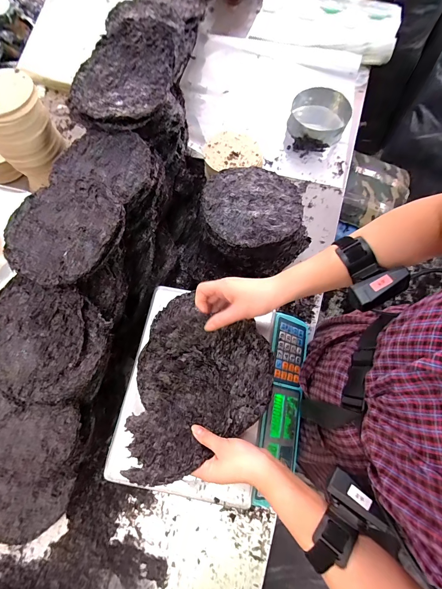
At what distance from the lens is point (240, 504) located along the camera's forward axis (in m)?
0.415

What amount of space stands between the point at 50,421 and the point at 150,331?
22.5 cm

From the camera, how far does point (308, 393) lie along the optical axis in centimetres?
46.6

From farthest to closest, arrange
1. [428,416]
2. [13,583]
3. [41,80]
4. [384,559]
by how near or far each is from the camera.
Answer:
[41,80] > [13,583] > [384,559] > [428,416]

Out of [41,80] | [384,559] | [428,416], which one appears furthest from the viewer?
[41,80]

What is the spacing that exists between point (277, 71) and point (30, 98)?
2.826 ft

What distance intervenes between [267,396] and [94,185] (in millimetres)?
460

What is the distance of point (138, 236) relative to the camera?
1.928 feet

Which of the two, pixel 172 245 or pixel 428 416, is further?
pixel 172 245

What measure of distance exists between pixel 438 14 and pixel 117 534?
211.5cm

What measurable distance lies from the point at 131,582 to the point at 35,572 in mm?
181

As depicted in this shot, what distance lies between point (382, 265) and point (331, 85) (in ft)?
3.295

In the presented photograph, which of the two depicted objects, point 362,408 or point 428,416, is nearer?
point 428,416

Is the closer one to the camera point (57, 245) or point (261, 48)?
point (57, 245)

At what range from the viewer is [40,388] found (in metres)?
0.441

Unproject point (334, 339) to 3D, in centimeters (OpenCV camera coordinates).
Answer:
(18.7, 7.4, 45.9)

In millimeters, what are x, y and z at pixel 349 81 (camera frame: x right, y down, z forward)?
(463, -767, 1014)

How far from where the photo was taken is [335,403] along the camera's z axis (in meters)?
0.376

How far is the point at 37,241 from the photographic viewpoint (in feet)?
1.559

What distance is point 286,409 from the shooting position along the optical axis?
515mm

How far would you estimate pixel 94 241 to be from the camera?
1.508ft

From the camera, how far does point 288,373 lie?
53.0 cm

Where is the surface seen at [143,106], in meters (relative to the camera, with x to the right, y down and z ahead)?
(-0.155, -0.377, 0.561)
